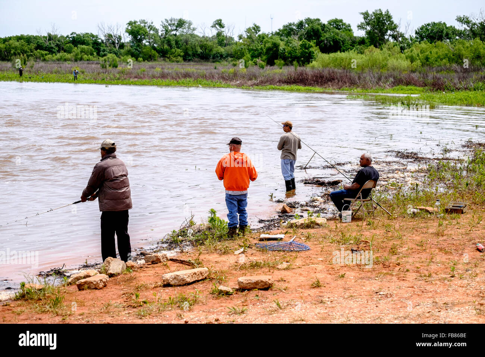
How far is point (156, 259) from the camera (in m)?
7.531
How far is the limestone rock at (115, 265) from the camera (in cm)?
701.2
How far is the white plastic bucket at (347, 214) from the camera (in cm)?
937.5
